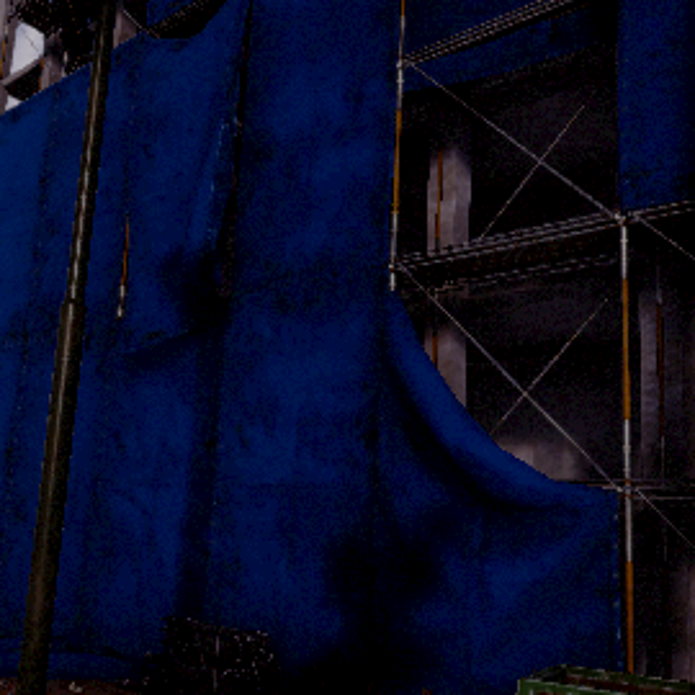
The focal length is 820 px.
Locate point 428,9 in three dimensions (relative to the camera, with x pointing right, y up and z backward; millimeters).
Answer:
(1446, 6460, -16528)

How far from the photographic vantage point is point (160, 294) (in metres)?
18.3

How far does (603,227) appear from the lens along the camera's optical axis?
13.0 meters

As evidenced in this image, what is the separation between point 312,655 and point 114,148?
14.1 metres

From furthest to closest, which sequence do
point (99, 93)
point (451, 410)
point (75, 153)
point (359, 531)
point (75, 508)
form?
1. point (75, 153)
2. point (75, 508)
3. point (359, 531)
4. point (451, 410)
5. point (99, 93)

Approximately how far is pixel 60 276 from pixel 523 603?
15240 millimetres

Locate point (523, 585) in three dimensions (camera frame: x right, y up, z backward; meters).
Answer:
(2.48, -3.47, -12.21)

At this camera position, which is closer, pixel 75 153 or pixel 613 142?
pixel 613 142

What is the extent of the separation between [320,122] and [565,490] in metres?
8.98

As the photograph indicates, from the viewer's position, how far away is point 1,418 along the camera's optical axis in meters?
22.2

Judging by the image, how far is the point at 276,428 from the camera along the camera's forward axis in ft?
52.3

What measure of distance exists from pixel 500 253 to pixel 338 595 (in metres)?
6.52

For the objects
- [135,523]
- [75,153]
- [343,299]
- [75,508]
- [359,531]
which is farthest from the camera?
[75,153]

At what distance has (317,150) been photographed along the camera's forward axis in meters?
16.9

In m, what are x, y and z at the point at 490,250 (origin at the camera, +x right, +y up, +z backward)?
(2.26, 1.55, -14.10)

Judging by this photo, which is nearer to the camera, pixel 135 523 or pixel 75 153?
pixel 135 523

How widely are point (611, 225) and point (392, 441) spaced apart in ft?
15.8

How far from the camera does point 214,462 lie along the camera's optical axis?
16.7 meters

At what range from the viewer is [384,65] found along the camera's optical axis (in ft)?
53.5

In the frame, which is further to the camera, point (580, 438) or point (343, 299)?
point (580, 438)

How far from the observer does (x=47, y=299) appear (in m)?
22.0

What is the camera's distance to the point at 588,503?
1200 centimetres

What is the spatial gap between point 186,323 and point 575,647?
1007 cm
